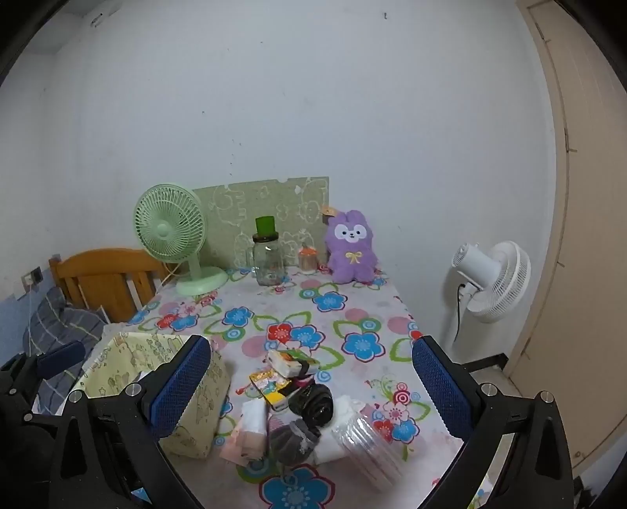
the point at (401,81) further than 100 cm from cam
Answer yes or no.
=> No.
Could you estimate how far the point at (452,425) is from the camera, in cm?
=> 6.4 cm.
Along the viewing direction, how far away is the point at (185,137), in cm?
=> 62.6 cm.
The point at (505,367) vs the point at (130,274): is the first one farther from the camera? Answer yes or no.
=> Yes.
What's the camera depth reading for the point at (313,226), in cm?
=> 75.8 cm.
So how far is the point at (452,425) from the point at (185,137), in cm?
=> 87.7 cm.
